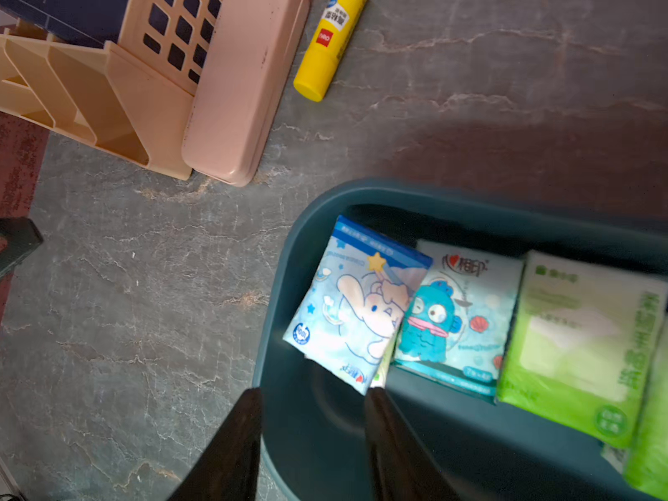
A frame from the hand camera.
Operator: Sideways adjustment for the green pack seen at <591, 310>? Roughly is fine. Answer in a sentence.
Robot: Measured left/right from the fingertips, the green pack seen at <591, 310> sits 5 inches to the right.
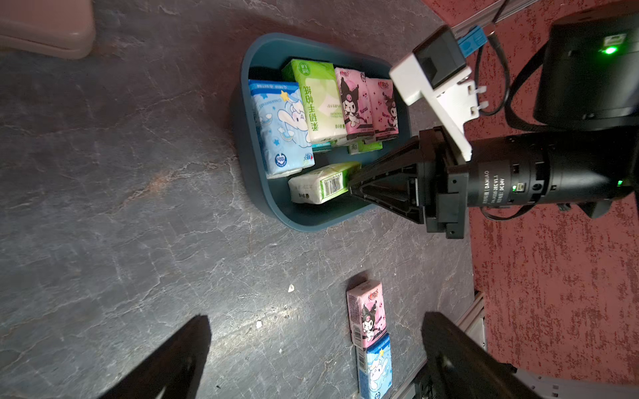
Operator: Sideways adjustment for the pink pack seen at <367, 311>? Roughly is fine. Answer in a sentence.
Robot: Measured left/right from the fingertips, the pink pack seen at <367, 311> sits 3 inches to the right.
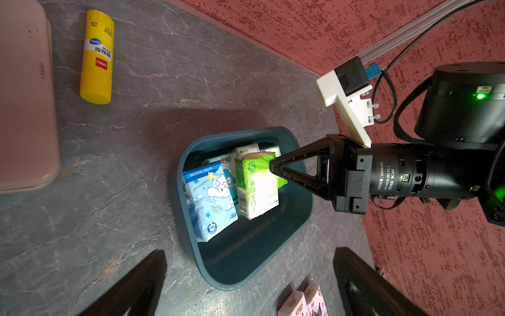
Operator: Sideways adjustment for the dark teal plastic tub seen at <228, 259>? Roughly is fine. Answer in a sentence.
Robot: Measured left/right from the fingertips, the dark teal plastic tub seen at <228, 259> sits 1 inch to the left.
